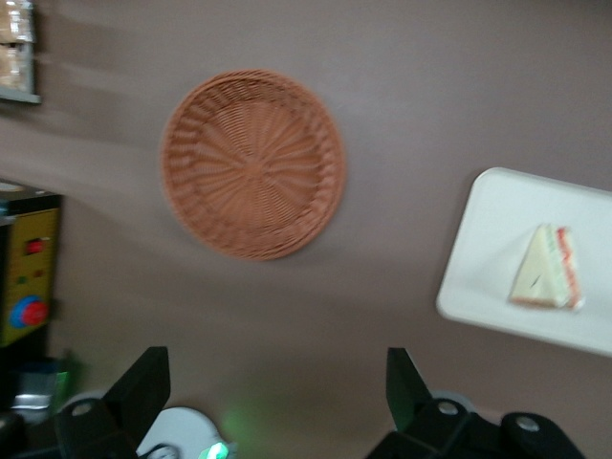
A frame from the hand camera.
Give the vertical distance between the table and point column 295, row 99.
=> about 1.6 inches
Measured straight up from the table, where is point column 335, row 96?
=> about 0.0 inches
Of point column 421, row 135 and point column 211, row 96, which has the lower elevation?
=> point column 421, row 135
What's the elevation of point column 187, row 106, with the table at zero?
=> about 1.9 inches
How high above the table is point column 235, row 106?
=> about 0.7 inches
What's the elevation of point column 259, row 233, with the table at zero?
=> about 0.7 inches
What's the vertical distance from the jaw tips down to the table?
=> about 19.1 inches
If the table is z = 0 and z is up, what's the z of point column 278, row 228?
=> about 0.7 inches
